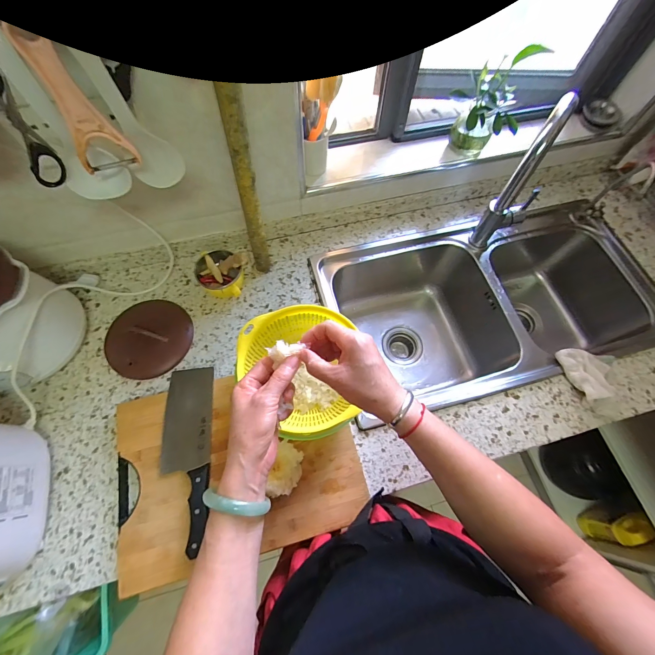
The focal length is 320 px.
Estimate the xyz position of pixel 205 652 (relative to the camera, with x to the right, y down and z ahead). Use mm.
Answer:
(-99, 263, 259)

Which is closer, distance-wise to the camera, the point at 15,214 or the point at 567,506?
the point at 15,214

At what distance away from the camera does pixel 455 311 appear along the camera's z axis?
2.830 ft

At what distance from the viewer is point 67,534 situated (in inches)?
20.47

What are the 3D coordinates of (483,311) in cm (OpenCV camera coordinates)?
(37.6, -4.0, 77.6)

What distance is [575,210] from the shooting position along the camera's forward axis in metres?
0.79

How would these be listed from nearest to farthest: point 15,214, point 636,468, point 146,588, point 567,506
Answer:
1. point 146,588
2. point 15,214
3. point 636,468
4. point 567,506

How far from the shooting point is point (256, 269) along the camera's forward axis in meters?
0.73

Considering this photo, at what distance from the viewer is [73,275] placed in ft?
2.27

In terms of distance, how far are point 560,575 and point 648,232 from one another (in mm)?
901

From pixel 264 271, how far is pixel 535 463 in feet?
4.01

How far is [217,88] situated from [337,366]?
355 millimetres

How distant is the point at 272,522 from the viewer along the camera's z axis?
0.51 meters

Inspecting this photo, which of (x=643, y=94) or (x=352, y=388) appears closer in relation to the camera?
(x=352, y=388)

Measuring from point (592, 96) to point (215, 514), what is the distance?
1130 millimetres

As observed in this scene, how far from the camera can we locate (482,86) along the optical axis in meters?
0.63

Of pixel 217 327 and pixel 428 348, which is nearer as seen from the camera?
pixel 217 327

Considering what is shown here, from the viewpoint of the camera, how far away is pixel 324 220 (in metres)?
0.76

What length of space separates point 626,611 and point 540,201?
2.819 feet

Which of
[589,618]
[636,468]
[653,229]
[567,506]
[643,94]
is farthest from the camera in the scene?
[567,506]

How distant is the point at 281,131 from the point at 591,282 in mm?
839

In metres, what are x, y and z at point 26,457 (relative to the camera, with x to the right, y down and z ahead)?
(-0.470, 0.203, 0.502)

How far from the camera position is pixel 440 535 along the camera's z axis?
403 mm
